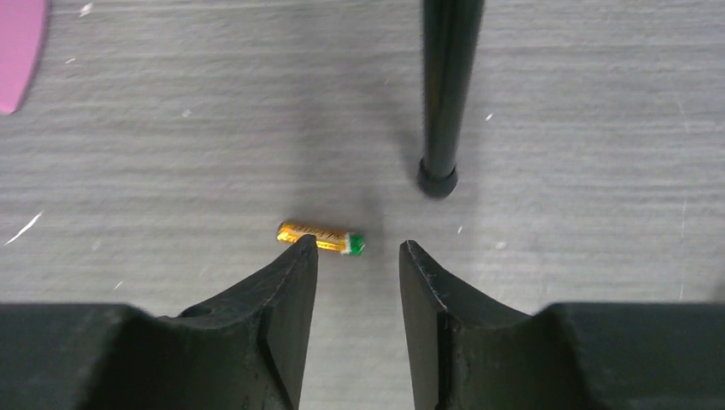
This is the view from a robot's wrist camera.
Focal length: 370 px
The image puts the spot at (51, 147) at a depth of 19.8 centimeters.
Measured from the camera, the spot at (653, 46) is 17.7 centimeters away.
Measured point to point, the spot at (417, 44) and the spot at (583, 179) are 10.6 centimeters apart.
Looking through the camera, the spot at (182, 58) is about 19.1 centimeters away.
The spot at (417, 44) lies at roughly 18.4 centimeters from the camera.
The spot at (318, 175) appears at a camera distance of 19.0 centimeters.
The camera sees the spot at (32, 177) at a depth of 20.0 centimeters.
